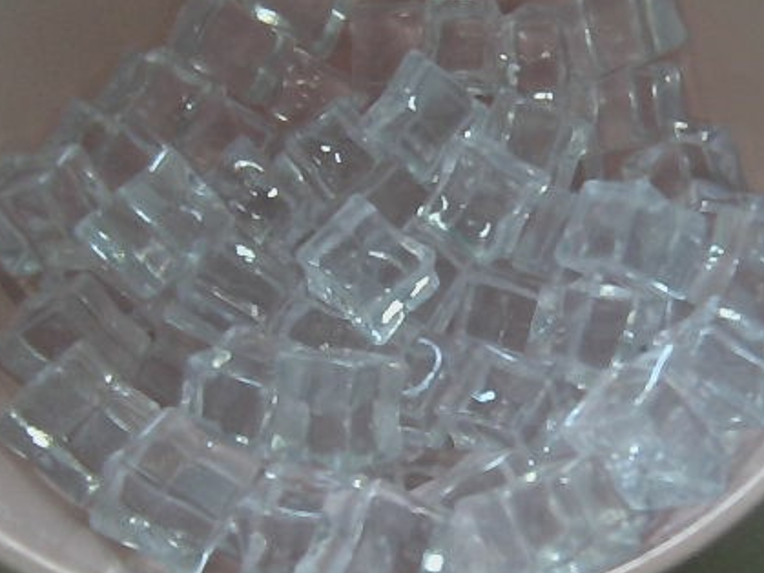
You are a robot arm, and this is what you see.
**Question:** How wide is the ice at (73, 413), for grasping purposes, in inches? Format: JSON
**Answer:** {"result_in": 0.9}

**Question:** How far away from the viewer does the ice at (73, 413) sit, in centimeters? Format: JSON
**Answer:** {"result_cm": 17.8}

